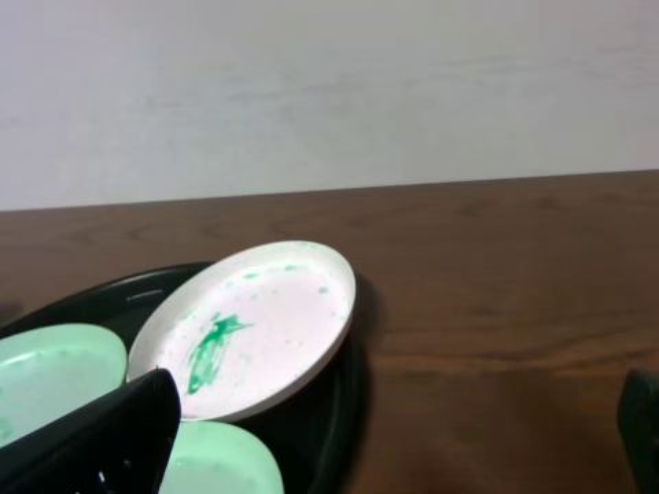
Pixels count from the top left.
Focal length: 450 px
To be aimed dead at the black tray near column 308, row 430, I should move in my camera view down.
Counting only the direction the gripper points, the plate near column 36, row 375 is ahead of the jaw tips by 0.20 m.
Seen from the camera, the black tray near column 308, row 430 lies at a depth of 0.29 m.
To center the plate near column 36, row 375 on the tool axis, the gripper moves 0.28 m to the left and 0.17 m down.
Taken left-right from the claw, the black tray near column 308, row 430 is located 0.05 m to the left.
